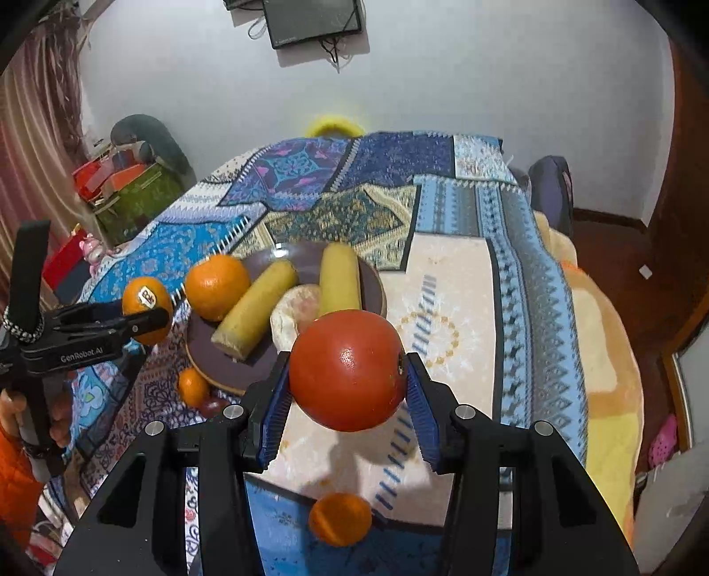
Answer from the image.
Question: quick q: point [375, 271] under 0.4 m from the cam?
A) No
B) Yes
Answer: B)

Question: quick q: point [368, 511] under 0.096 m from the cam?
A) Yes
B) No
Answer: B)

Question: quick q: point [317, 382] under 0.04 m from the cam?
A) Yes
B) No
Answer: B)

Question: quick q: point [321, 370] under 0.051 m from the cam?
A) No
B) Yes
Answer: A)

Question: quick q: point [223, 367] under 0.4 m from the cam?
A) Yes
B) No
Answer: A)

